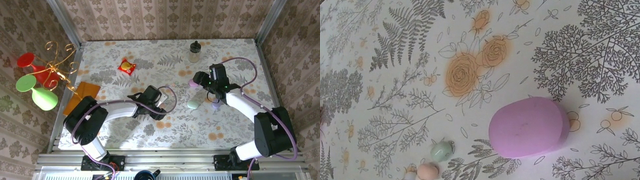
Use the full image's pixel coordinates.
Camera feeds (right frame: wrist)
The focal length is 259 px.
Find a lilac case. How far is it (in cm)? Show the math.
Pixel: (526, 126)
Opposite edges: (525, 98), (531, 155)
Size in the image = sqrt((531 - 525)^2 + (155 - 98)^2) = 57 px
Real size ≈ 4.0 cm
Distance = focal length * real size / size in the image = 259 * 4.0 / 57 = 18.2 cm
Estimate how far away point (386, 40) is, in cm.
33.7
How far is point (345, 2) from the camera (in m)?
0.42
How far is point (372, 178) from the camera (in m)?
0.31
